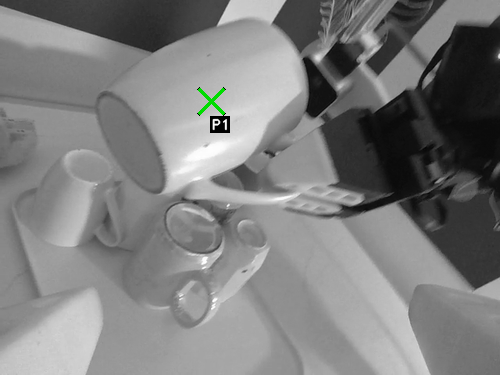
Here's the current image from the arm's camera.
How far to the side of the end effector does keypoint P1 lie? left by 2.1 cm
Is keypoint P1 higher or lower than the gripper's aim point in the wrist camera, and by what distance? up by 4.5 cm
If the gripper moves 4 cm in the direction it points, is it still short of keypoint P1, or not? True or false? true
